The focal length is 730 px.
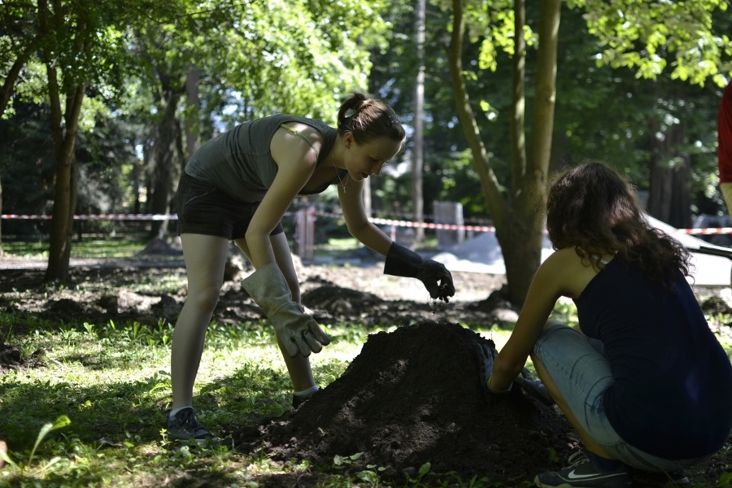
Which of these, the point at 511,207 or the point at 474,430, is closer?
the point at 474,430

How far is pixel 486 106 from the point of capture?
8.50 metres

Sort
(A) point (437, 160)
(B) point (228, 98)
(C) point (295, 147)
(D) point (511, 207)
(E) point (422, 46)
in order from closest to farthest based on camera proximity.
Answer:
(C) point (295, 147), (D) point (511, 207), (B) point (228, 98), (E) point (422, 46), (A) point (437, 160)

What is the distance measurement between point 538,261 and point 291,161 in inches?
208

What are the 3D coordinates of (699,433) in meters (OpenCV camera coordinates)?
(1.10, 0.63, 2.41)

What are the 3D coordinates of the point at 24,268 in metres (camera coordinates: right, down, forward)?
(-5.19, 0.38, 11.12)

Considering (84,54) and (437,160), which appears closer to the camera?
(84,54)

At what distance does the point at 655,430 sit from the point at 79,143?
59.2 feet

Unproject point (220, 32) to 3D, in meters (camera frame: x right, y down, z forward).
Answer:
(-1.86, -2.71, 9.38)

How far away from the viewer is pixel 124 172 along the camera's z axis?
86.7ft

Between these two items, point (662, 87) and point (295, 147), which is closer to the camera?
point (295, 147)

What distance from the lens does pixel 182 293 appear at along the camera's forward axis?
852cm

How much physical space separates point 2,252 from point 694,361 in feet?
46.4

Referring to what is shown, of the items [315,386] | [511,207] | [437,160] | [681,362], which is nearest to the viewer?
[681,362]

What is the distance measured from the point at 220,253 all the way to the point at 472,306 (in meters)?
5.29

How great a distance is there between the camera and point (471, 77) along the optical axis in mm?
8602

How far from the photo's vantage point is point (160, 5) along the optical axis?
22.7ft

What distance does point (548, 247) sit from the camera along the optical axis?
651 inches

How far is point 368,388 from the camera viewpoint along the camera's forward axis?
11.0 ft

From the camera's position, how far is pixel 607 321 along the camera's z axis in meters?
2.54

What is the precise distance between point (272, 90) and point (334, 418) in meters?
8.52

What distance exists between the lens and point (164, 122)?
1994cm

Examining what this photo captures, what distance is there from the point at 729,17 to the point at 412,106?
56.0 feet
